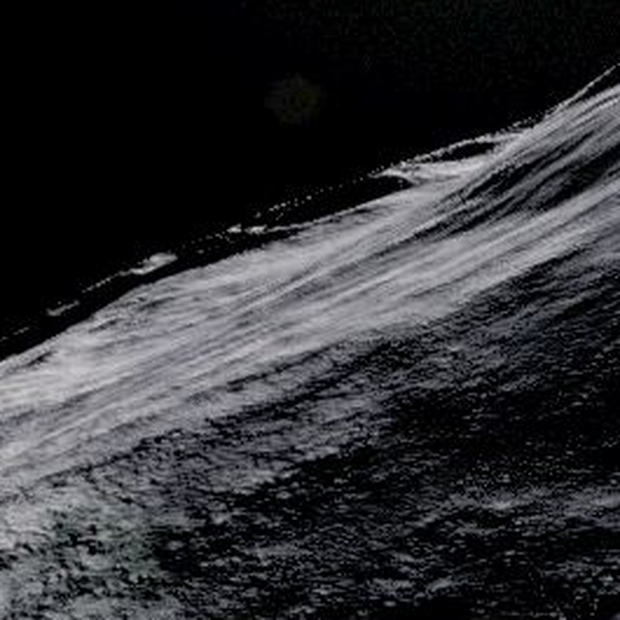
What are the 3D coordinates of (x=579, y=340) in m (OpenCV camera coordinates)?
(19.40, 1.80, 57.88)

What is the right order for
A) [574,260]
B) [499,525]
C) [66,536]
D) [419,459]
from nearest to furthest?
[499,525], [419,459], [66,536], [574,260]

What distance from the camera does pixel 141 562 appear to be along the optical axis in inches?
2320

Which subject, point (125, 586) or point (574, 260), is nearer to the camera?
point (125, 586)

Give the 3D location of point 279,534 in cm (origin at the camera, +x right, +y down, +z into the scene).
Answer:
(-247, 1514, 5462)

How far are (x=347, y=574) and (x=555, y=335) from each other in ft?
84.9

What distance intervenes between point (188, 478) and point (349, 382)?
18.2m

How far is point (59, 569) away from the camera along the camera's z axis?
207 feet

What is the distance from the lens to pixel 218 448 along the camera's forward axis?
75.9 m

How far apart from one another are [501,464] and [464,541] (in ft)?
22.1

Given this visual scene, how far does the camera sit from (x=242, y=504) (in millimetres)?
61648

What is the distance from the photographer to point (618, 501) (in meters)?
40.4

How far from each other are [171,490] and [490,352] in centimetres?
3089

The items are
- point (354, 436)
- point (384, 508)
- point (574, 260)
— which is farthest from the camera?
point (574, 260)

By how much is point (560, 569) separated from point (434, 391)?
86.2ft

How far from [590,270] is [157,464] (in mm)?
46053

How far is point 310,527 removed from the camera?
53.7 metres

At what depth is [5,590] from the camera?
62577mm

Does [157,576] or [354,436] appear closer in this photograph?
[157,576]

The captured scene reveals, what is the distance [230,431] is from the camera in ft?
259

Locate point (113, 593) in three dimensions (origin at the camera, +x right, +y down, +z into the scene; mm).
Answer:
(-14453, 19913, 56138)

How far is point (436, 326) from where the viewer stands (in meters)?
80.6

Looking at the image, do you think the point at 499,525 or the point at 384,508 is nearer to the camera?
the point at 499,525
